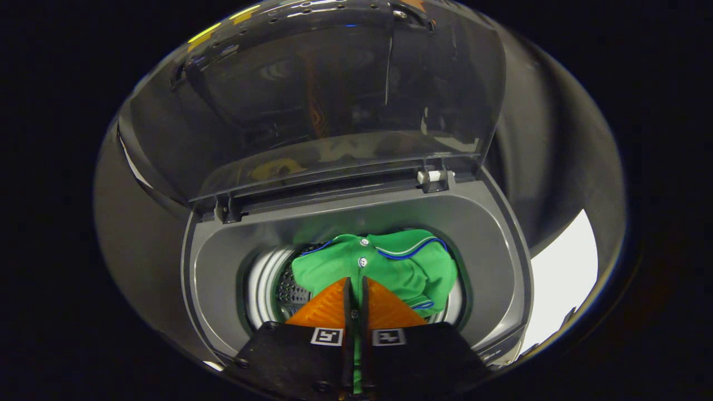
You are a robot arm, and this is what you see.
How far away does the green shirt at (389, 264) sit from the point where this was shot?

Around 15.6 cm.

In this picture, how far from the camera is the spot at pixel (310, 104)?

I'd say 12.1 cm.

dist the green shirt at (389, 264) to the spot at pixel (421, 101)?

Just about 17.0 cm.

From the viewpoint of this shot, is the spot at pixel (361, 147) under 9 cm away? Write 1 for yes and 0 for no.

0

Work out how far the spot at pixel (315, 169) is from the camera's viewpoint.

About 18.1 cm from the camera.

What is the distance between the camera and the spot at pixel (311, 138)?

Depth: 15.0 cm.

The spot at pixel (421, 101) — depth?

Around 12.7 cm.

